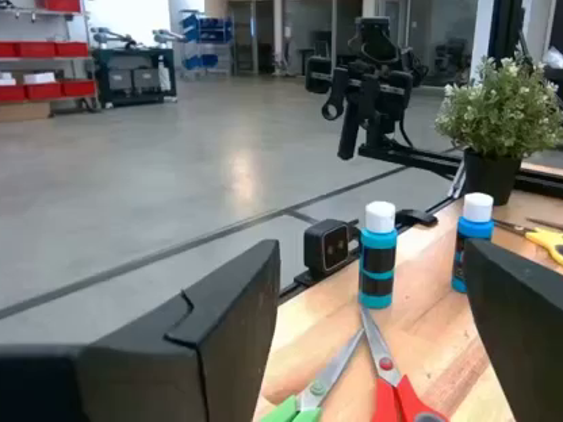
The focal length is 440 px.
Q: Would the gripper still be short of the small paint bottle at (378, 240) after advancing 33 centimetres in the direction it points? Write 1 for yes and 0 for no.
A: 0
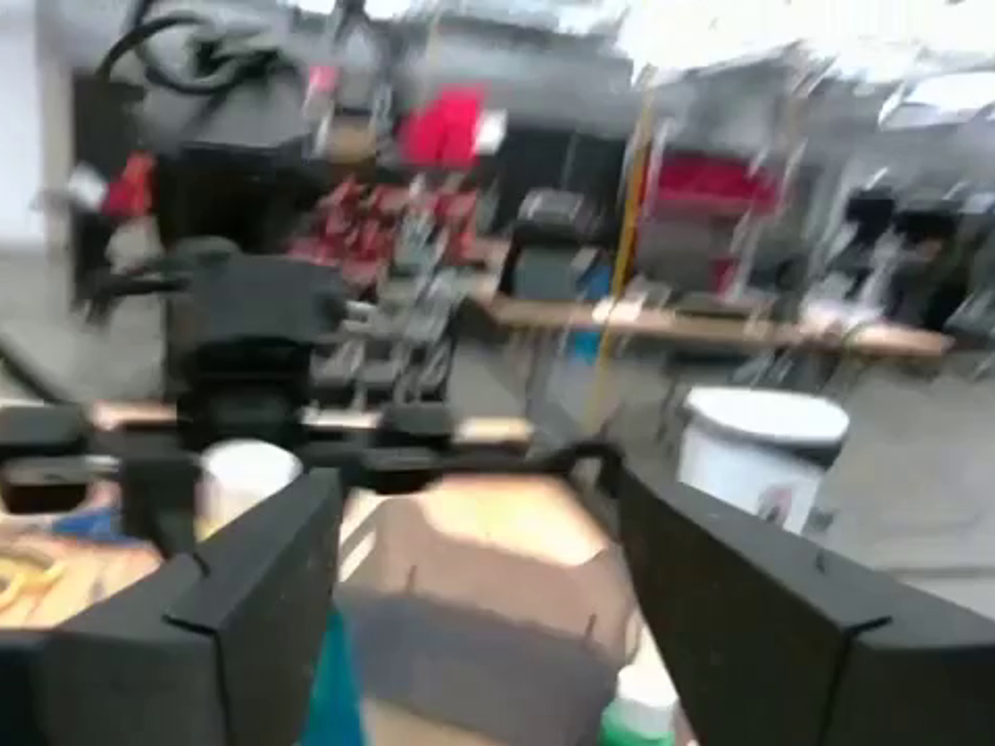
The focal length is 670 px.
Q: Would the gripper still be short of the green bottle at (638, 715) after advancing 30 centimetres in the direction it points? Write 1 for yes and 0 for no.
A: 0
